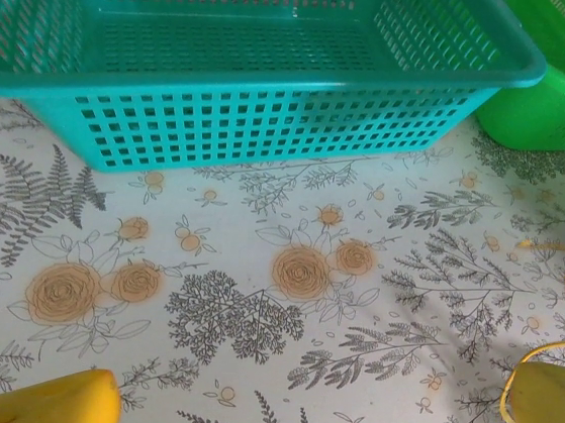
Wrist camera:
Q1. If I push the teal basket located at (147, 85) from its right side, will it move away from the centre or toward the centre of the photo?
A1. away from the centre

Q2. If the robot turns its camera a little to the left, does the teal basket located at (147, 85) move toward the middle of the view?
A2. yes

